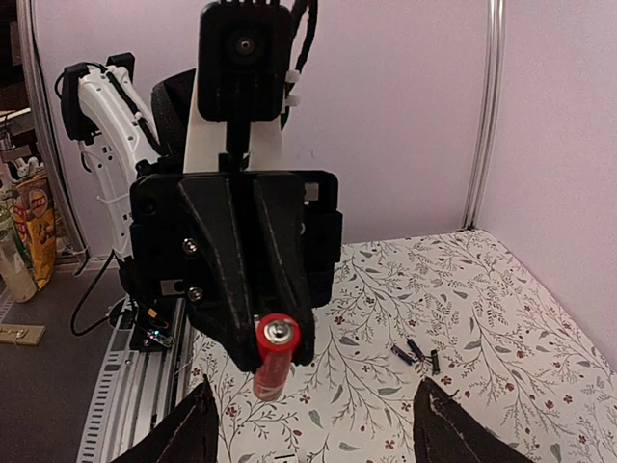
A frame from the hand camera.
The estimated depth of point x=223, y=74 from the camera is 4.5 inches.
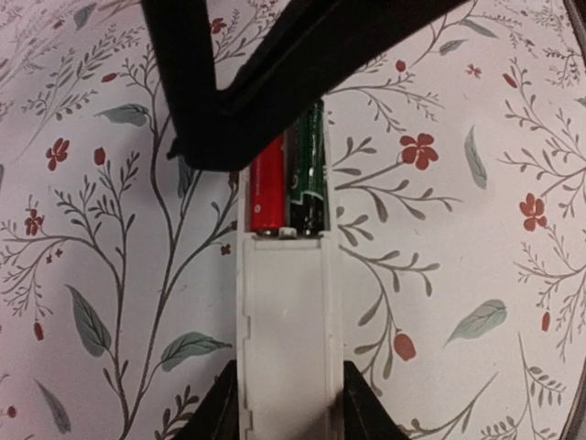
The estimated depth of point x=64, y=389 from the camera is 3.6 inches.
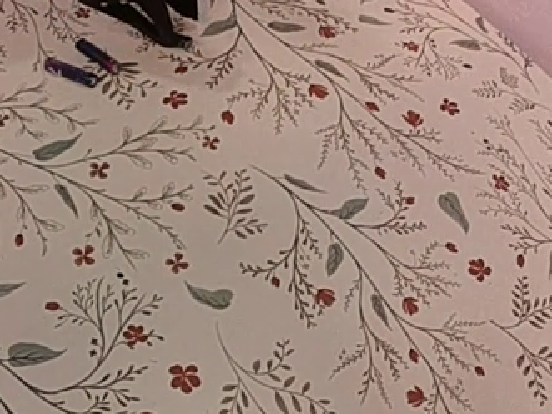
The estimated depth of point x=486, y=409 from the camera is 12.0 inches.
